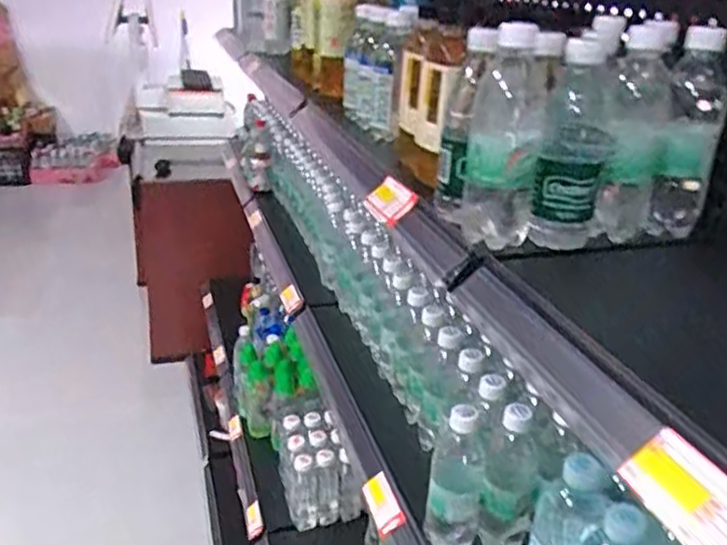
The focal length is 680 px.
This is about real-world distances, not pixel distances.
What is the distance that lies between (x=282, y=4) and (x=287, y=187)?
0.432 m

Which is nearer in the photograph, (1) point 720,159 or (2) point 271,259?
(1) point 720,159

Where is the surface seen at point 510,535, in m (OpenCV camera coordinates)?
(0.168, 0.301, 0.774)

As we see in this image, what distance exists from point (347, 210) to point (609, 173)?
706 millimetres

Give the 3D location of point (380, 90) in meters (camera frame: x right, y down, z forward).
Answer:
(0.022, -0.243, 0.901)

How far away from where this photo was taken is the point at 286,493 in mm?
1490

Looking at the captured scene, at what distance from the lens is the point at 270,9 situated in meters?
1.593

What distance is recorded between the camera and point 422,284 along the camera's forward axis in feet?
3.169

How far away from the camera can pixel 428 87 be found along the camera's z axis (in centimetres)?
71.8

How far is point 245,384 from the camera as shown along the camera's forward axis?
1802 millimetres

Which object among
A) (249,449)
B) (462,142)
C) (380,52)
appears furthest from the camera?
(249,449)

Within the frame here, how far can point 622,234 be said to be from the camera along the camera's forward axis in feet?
2.056

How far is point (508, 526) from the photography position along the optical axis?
2.530 feet

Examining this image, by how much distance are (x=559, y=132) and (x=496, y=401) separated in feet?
1.107

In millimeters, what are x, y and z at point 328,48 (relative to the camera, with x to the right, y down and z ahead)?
(-63, -401, 1209)

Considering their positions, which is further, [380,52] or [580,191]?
[380,52]

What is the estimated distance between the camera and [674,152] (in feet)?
1.938

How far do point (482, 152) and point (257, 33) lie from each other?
4.135 ft

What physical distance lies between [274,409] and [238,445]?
0.241m

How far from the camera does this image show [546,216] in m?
0.588

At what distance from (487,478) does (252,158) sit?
1.361 meters

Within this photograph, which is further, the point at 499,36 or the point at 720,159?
the point at 720,159

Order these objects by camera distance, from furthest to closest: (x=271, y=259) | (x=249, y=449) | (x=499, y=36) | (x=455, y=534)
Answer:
(x=271, y=259) > (x=249, y=449) > (x=455, y=534) > (x=499, y=36)
